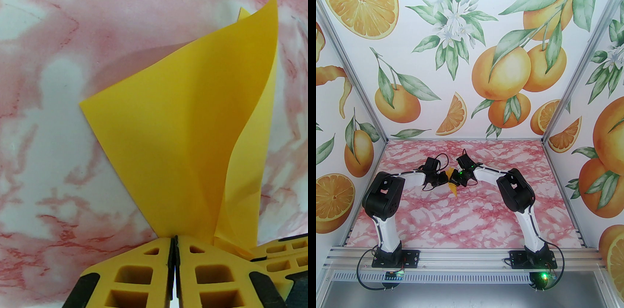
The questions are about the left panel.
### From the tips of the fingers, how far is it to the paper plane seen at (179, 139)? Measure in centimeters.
approximately 4.1 cm

